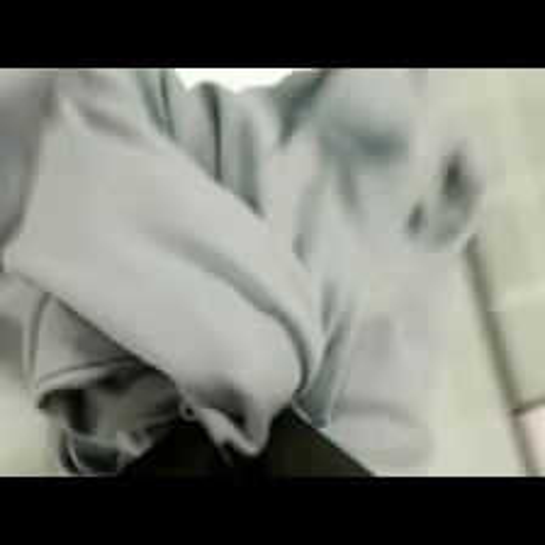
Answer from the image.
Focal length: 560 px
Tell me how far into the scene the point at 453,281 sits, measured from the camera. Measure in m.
0.279m or so.
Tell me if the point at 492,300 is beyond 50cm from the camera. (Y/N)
N.
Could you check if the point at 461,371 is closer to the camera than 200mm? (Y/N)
N.
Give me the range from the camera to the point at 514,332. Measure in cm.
27.6cm, roughly.
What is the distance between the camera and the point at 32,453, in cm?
About 24.6cm from the camera.
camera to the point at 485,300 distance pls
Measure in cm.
I'd estimate 27.9cm.
